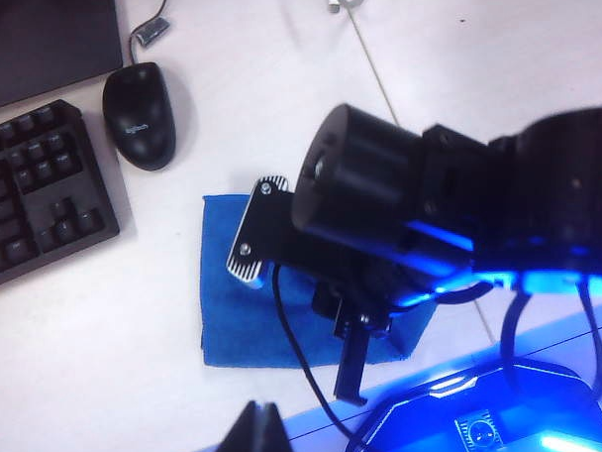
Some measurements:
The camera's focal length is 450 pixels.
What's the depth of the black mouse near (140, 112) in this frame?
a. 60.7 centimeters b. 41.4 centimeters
b
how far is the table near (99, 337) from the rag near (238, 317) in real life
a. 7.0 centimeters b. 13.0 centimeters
b
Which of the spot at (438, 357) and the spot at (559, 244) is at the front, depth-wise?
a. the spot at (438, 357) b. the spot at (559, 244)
b
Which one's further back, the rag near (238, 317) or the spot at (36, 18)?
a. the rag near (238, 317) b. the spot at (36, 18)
b
